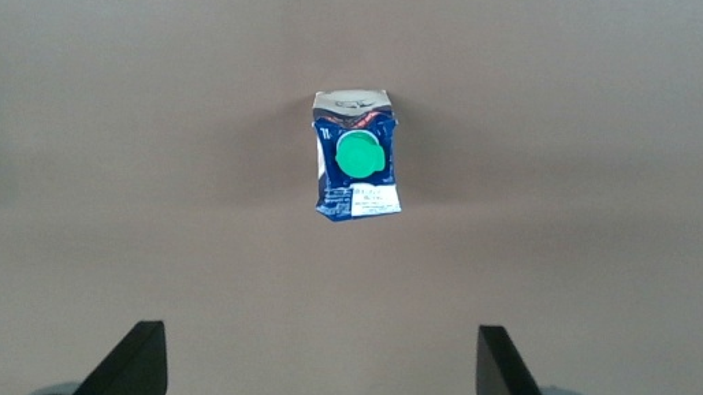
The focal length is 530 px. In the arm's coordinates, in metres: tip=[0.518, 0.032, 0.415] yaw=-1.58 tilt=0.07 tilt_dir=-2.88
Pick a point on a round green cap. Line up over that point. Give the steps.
Round green cap: pixel (360, 156)
Spot straight below the gripper: (338, 170)
Offset right in the image ~ 0.017 m
Offset up in the image ~ 0.012 m
Image right, in the arm's axes = (cos(yaw), sin(yaw)) = (cos(-1.58), sin(-1.58)) = (-0.009, -1.000)
Image up, in the arm's axes = (-sin(yaw), cos(yaw)) = (1.000, -0.009)
Move = offset right * image right + offset up * image up = 0.017 * (-0.009, -1.000) + 0.012 * (1.000, -0.009) = (0.012, -0.017) m
Target = tip + move = (0.518, 0.032) + (0.012, -0.017) = (0.530, 0.015) m
Distance to move = sqrt(0.012**2 + (-0.017)**2) = 0.021 m
Lined up before moving (within 0.02 m)? 0.021 >= 0.02, so no
